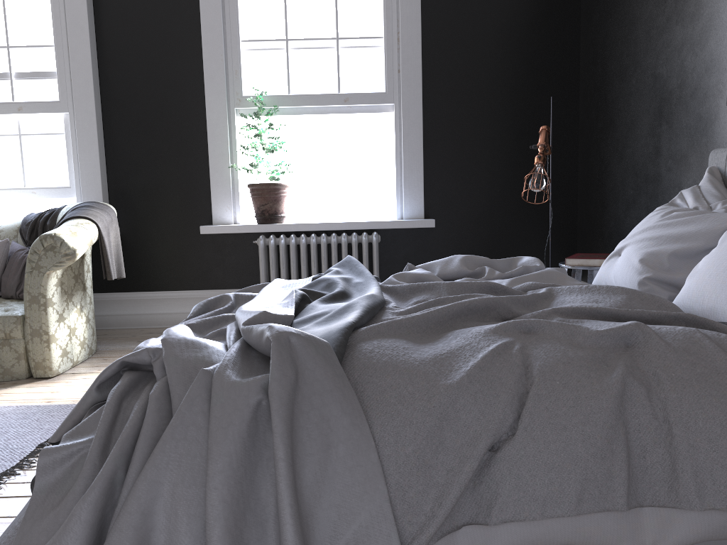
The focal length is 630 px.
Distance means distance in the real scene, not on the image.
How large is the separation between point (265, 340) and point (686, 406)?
3.47 ft

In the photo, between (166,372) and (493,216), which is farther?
(493,216)

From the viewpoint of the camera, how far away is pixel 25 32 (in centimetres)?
529

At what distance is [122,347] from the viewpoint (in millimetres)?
4926

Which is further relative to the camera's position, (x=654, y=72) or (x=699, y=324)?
(x=654, y=72)

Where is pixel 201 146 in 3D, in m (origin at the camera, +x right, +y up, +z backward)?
(-1.42, 1.21, -5.52)

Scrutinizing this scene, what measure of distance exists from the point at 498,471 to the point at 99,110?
508cm

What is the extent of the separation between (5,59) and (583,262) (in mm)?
4943

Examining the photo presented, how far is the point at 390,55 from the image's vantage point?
5336 millimetres

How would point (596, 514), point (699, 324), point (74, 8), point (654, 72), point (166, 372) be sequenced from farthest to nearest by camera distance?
1. point (74, 8)
2. point (654, 72)
3. point (699, 324)
4. point (166, 372)
5. point (596, 514)

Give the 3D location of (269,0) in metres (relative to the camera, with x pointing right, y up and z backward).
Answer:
(-0.79, 2.39, -5.29)

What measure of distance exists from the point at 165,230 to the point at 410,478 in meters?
4.62

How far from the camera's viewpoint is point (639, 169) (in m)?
4.40

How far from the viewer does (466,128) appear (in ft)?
18.1

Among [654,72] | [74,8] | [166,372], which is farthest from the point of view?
[74,8]

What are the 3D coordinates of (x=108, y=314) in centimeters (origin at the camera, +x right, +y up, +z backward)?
(-230, -26, -568)

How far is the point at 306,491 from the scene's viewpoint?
1.44m

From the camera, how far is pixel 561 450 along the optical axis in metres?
1.51

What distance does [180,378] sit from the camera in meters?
1.58

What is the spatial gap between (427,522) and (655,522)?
55 centimetres

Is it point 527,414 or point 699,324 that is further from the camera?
point 699,324

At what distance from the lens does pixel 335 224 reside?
17.5 ft

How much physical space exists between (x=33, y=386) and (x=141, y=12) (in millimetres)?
3300
